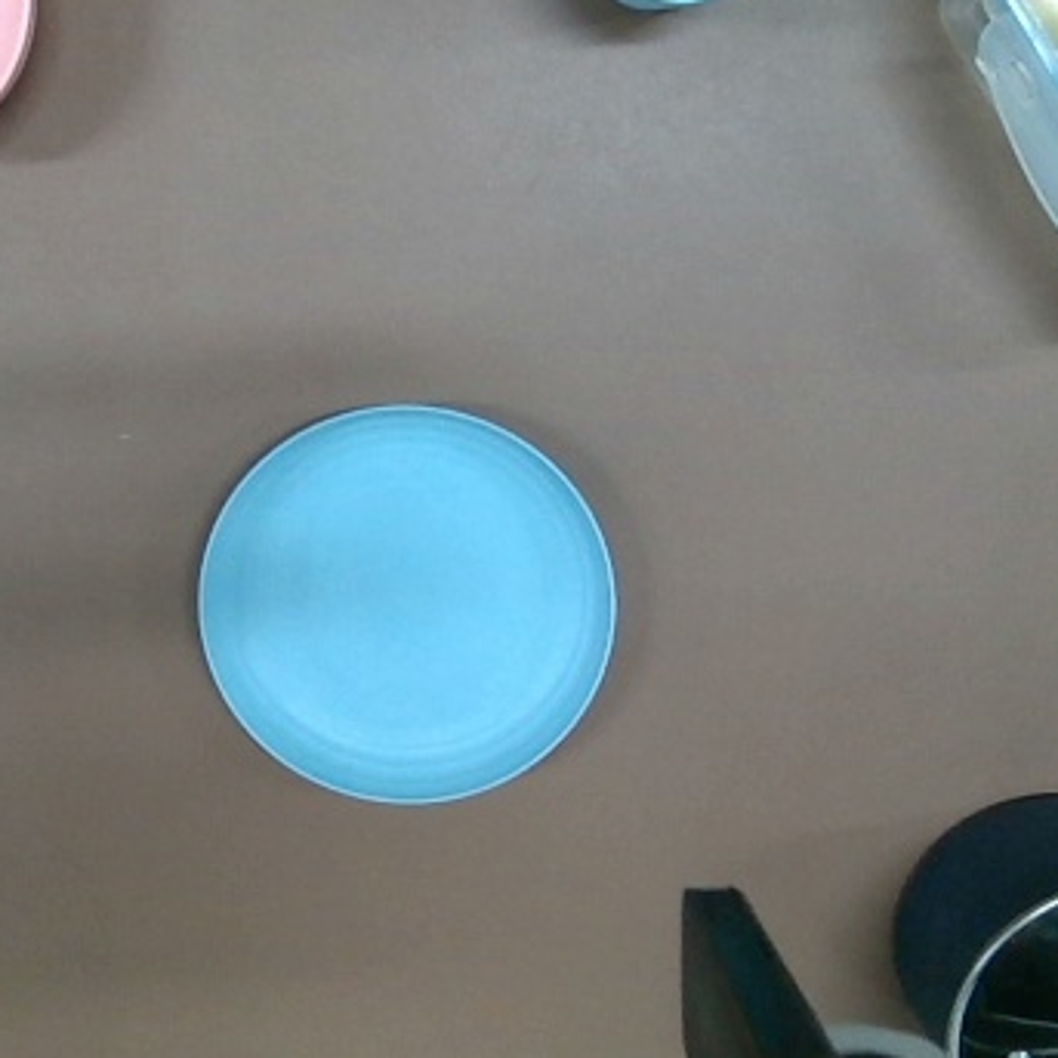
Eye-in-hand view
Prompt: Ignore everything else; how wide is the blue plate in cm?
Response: ~20.4cm

